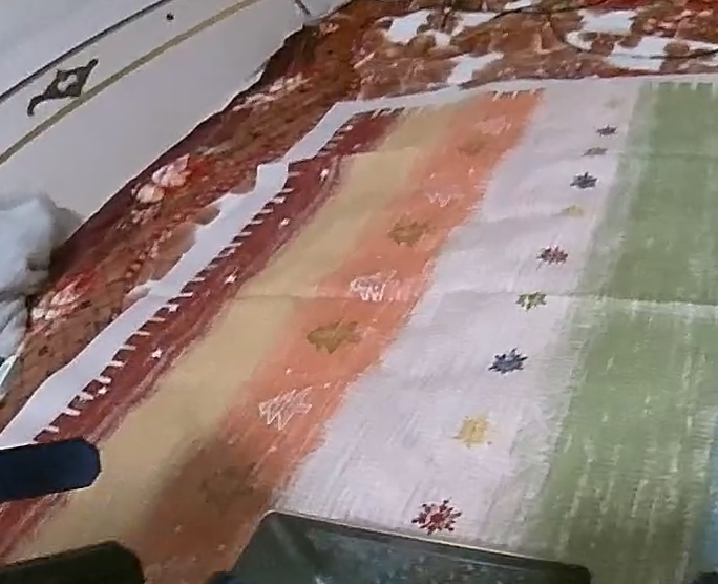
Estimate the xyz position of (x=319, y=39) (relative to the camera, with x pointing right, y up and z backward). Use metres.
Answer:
(-0.087, 0.477, -1.152)

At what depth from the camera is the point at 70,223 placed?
0.924m

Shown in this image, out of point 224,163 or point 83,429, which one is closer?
point 83,429

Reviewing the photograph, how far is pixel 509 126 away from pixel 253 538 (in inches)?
21.79

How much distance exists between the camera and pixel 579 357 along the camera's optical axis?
37.2 centimetres

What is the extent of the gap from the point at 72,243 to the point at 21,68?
33.9 centimetres

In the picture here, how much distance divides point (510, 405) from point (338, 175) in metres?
0.418

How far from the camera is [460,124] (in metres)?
0.729

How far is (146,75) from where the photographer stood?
105.6 centimetres

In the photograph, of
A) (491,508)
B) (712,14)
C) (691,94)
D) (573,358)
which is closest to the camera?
(491,508)

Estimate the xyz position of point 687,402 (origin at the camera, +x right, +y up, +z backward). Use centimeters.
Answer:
(17.8, -5.6, -31.5)

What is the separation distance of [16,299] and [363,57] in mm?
662

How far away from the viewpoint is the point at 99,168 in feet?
3.188

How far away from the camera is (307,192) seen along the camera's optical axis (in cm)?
70.5

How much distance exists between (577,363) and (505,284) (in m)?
0.104

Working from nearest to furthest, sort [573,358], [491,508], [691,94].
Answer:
[491,508], [573,358], [691,94]

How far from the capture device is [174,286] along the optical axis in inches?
25.04

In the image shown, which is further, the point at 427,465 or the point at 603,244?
the point at 603,244

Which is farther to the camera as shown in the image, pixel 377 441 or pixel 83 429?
pixel 83 429

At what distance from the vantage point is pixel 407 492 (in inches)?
13.01

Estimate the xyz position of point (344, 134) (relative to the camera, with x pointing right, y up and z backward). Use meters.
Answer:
(-0.023, 0.205, -0.826)

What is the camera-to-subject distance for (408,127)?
77.4 cm

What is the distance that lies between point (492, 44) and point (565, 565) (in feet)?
2.854
